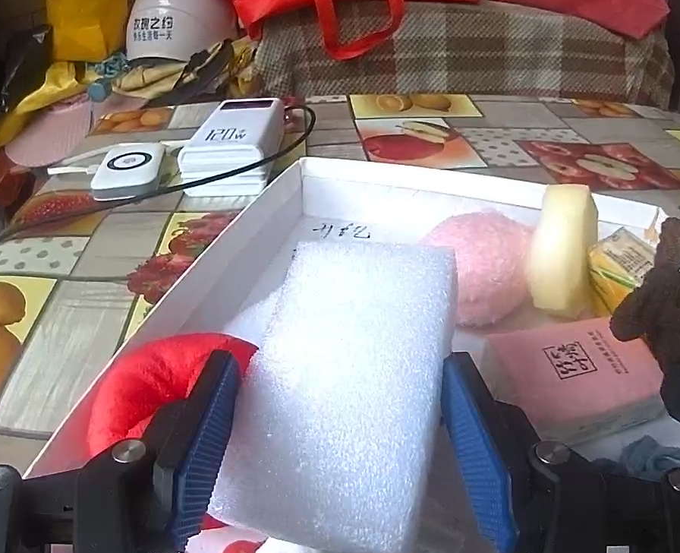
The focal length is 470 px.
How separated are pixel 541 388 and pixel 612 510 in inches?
3.66

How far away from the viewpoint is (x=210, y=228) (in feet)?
1.016

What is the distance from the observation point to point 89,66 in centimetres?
69.5

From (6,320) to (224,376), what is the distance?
0.661ft

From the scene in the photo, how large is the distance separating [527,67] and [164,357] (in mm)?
715

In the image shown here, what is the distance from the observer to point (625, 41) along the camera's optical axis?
0.588 metres

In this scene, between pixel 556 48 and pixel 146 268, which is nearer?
pixel 146 268

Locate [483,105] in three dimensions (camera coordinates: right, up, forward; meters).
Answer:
(0.183, 0.216, 0.548)

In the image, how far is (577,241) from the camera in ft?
0.626

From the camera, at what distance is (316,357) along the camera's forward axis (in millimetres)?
115

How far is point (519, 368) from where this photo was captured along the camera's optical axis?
163mm

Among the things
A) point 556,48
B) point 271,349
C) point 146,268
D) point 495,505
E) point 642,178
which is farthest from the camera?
point 556,48

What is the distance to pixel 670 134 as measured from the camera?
484 millimetres

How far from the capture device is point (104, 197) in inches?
13.32

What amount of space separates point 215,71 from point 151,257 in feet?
1.749

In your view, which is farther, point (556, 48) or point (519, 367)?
point (556, 48)

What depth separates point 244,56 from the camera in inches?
27.09

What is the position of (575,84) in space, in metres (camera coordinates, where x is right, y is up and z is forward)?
(0.387, 0.308, 0.648)

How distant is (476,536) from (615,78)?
75.9 centimetres

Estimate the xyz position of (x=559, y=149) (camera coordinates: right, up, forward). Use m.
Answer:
(0.227, 0.129, 0.432)

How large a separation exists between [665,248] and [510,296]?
3.81 inches

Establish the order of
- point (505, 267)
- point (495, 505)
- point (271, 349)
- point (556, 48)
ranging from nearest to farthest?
point (495, 505), point (271, 349), point (505, 267), point (556, 48)

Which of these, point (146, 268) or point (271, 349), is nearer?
point (271, 349)
